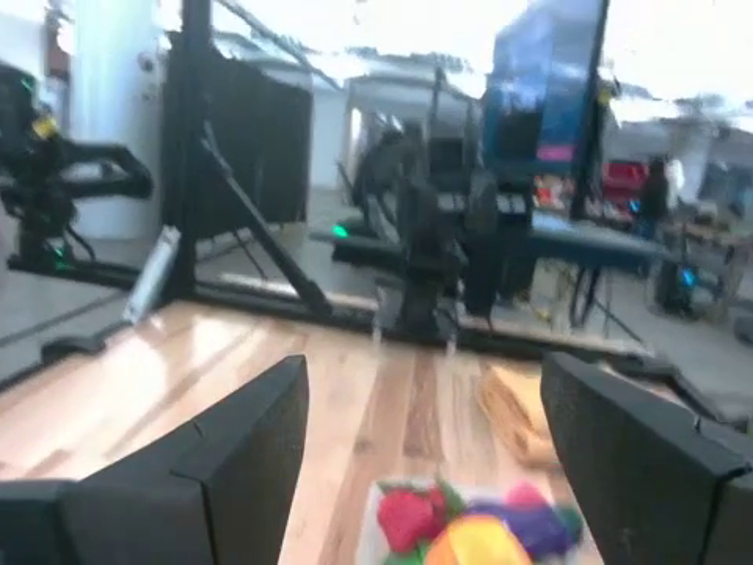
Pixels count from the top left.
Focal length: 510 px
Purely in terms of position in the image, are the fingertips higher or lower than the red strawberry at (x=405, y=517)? The fingertips are higher in the image.
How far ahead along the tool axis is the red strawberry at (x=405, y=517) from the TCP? About 12.4 cm along the axis.
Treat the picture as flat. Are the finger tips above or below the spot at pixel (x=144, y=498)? The finger tips appear above the spot at pixel (x=144, y=498) in the picture.
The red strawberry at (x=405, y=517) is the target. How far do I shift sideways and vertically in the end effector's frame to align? It's 0.4 cm right and 16.4 cm down.
